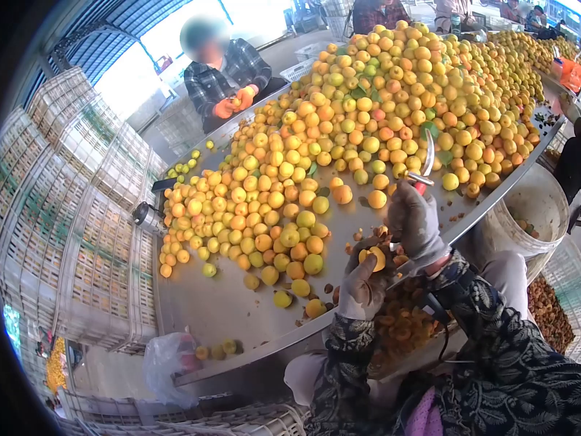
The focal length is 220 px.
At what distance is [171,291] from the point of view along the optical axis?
0.700m

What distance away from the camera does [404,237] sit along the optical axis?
310 mm

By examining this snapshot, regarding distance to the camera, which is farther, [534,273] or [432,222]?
[534,273]

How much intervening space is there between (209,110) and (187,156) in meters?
0.269

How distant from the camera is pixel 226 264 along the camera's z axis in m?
0.649

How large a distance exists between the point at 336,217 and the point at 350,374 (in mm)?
413

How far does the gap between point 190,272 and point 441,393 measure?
2.509 ft

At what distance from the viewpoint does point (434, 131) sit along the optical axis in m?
0.489

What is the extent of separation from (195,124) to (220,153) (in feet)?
2.234

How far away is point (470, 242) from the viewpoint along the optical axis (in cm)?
68.3

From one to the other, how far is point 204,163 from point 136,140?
52.1 centimetres

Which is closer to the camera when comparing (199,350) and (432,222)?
(432,222)

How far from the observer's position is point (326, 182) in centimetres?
66.0

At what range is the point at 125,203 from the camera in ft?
2.791

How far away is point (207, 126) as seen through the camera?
113.5cm

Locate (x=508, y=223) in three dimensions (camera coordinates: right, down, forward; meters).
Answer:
(0.596, 0.014, 0.395)

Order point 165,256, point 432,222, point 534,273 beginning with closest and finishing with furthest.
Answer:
point 432,222
point 534,273
point 165,256

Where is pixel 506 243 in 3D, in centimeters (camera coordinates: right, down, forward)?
(63.6, 7.7, 42.8)

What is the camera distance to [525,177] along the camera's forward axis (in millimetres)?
474

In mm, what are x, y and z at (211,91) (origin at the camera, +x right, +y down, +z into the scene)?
(-471, -696, 1053)

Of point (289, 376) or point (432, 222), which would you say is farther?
point (289, 376)

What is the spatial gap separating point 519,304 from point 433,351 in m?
0.515

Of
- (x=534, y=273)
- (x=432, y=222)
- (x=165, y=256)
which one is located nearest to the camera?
(x=432, y=222)
